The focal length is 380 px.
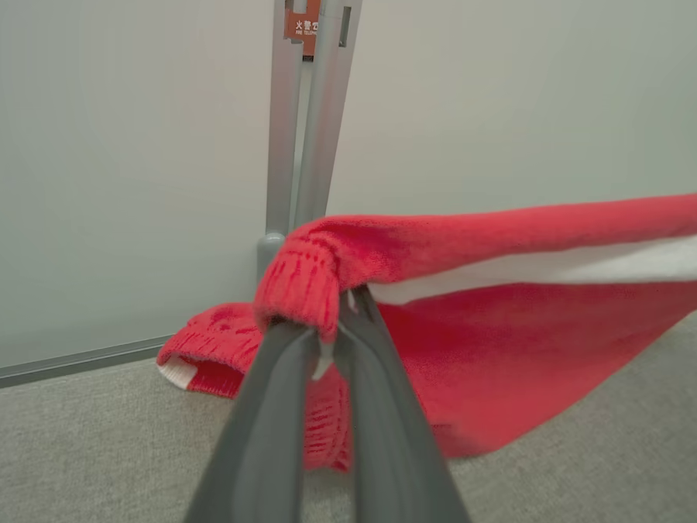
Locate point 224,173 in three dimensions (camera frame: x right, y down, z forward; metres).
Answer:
(-0.135, -0.096, 0.397)

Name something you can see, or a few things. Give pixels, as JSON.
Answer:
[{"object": "red knitted white-banded garment", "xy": [514, 342]}]

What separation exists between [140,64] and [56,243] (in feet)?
0.703

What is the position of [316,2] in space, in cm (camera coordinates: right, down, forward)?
(-2.8, -23.5, 32.7)

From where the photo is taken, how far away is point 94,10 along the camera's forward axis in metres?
0.266

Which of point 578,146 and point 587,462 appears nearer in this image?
point 587,462

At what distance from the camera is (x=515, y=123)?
493 millimetres

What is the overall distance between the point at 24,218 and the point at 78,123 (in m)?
0.120

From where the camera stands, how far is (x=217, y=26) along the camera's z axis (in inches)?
12.09

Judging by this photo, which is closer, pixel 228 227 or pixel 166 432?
pixel 166 432

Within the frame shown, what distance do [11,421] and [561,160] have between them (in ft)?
2.165

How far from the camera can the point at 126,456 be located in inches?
5.78

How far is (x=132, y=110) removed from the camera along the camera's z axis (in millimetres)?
322

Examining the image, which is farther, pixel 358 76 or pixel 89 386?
pixel 358 76

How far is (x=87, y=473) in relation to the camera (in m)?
0.138

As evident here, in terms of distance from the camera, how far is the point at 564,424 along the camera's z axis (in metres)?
0.199

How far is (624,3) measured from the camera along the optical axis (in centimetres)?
43.7

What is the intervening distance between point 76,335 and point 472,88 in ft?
1.883
